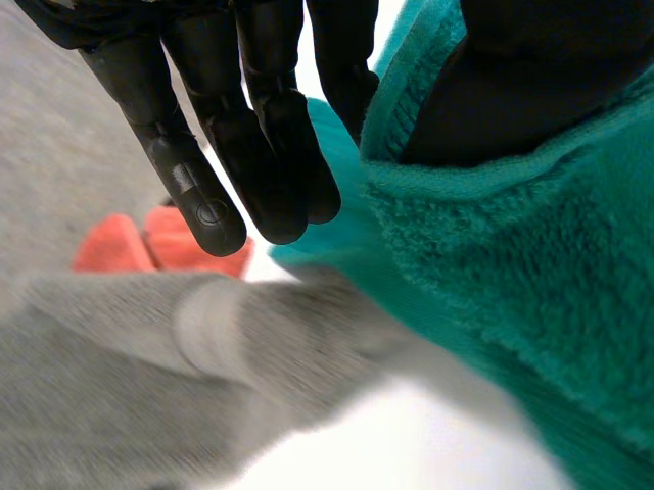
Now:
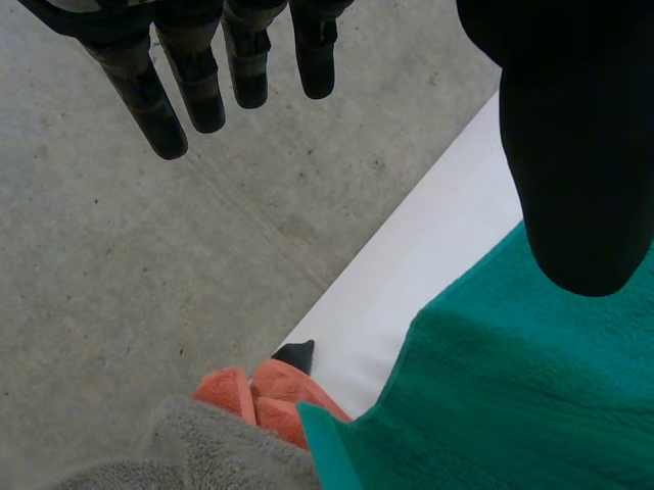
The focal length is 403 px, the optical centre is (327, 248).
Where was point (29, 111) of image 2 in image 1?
out of view
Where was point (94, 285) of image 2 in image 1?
out of view
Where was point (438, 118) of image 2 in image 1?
out of view
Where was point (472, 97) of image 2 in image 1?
out of view
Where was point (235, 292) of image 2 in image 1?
[111, 160]
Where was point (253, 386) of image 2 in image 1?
[145, 231]
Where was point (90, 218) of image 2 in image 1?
out of view
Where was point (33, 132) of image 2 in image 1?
out of view
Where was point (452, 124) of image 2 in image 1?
out of view
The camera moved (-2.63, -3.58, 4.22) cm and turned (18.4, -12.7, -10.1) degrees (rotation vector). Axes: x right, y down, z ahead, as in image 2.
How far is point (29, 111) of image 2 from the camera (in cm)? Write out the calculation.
Same point in image 1: out of view, so can't triangulate
Depth by eye ≈ 50.2 cm
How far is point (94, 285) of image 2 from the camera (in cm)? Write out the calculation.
Same point in image 1: out of view, so can't triangulate
Depth by eye ≈ 51.6 cm
